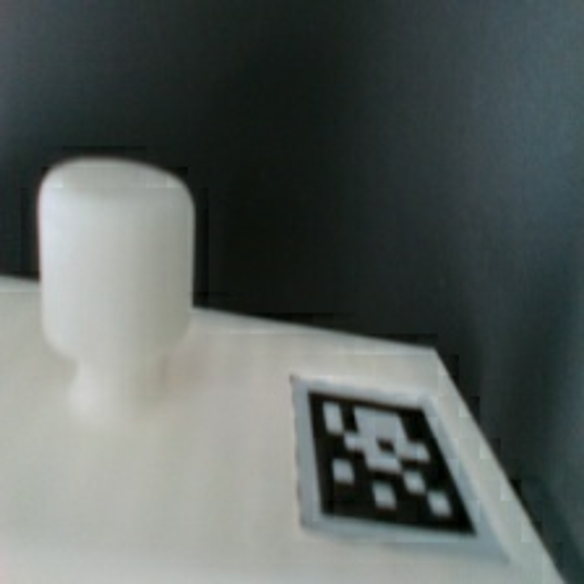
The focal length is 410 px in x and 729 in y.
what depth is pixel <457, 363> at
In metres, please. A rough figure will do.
0.09 m
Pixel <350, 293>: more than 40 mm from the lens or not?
yes
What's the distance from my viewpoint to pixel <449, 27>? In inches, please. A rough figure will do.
3 in
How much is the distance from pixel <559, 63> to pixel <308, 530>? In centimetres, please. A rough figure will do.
7 cm
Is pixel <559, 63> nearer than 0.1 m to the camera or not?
yes
